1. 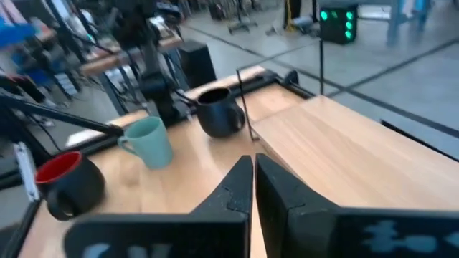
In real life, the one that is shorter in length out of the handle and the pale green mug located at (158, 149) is the handle.
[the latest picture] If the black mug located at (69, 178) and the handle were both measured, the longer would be the black mug.
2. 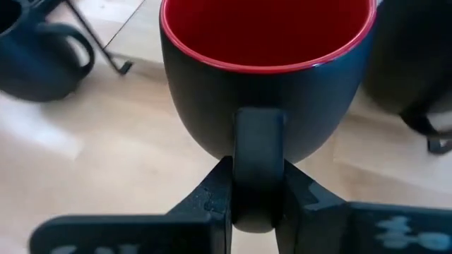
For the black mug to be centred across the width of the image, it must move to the right.
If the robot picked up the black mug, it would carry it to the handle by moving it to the right in the frame.
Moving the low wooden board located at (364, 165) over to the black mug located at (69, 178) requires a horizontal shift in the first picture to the left.
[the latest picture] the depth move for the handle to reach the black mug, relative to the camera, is farther
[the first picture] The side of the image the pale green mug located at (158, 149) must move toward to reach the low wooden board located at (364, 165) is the right.
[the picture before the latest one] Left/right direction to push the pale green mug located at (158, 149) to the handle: left.
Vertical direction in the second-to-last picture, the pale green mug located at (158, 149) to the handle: down.
